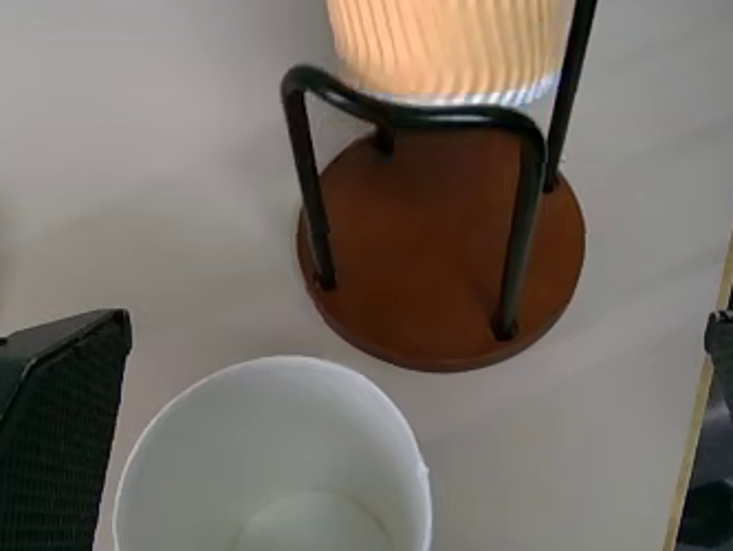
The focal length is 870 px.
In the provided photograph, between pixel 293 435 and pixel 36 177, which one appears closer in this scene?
pixel 293 435

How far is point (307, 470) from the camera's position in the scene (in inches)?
10.26

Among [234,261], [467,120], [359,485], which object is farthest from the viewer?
[234,261]

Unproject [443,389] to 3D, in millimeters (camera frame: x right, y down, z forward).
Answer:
(27, 40, 307)

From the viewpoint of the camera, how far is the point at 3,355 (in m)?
0.078

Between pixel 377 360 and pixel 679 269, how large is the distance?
4.52 inches

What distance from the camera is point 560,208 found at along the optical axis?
32.8 cm

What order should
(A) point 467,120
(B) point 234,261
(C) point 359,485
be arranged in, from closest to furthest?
(A) point 467,120 → (C) point 359,485 → (B) point 234,261

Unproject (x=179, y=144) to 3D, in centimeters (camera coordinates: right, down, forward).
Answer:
(-7.8, -5.5, 36.0)

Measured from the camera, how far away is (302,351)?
1.040 feet

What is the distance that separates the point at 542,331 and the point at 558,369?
0.55 inches

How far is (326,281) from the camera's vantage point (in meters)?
0.307

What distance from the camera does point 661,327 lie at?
312 mm

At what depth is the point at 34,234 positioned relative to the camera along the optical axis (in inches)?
13.53

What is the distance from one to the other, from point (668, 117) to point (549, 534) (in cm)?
17.5

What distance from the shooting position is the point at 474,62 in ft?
0.693

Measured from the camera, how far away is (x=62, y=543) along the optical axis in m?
0.080

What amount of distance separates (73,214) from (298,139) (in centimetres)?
14.2

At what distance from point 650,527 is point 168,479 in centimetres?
15.6

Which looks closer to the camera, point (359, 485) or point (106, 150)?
point (359, 485)

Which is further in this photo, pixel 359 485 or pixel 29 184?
pixel 29 184

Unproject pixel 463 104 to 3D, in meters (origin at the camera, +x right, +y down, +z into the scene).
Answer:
(0.024, -0.042, 0.216)

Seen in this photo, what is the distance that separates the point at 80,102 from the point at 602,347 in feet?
0.790
